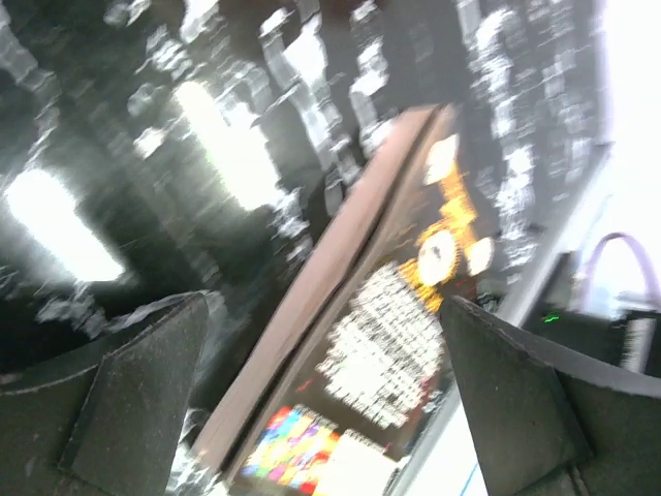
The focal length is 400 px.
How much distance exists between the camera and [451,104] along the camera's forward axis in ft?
0.850

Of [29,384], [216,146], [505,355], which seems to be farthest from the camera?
[216,146]

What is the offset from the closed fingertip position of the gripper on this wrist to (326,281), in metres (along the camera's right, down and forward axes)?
(-0.001, -0.005, 0.045)

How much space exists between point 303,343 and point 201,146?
0.314ft

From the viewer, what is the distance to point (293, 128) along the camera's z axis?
176mm

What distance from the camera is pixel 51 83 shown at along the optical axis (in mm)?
114

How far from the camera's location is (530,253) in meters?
0.389

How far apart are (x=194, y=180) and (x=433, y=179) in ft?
0.447

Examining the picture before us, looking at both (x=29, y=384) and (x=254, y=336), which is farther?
(x=254, y=336)

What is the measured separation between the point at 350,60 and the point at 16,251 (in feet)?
0.515

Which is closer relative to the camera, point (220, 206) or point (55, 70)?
point (55, 70)

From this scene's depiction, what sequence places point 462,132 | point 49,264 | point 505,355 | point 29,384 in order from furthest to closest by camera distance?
point 462,132, point 49,264, point 505,355, point 29,384

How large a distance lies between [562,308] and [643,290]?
14.48 inches

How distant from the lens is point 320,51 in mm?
180

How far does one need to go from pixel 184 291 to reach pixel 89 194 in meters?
0.047

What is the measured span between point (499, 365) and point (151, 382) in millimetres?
88

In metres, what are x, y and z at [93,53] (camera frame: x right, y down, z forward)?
(-0.072, -0.060, 0.121)

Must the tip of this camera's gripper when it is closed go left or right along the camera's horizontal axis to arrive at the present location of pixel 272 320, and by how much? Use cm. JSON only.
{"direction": "left", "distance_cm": 2.5}

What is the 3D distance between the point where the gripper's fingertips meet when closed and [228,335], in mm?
47

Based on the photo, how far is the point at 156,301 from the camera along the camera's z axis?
0.472 feet

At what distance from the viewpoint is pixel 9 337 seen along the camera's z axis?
4.55 inches

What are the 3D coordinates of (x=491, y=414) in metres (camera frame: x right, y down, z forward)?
(0.042, 0.044, 0.107)

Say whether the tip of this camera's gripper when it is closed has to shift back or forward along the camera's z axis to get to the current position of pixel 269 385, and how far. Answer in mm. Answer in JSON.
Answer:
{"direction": "forward", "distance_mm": 29}

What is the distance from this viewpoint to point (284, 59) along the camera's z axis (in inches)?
6.60

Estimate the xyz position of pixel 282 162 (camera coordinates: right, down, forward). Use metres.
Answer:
(-0.021, -0.038, 0.174)

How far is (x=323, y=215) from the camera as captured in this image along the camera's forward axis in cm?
19.5
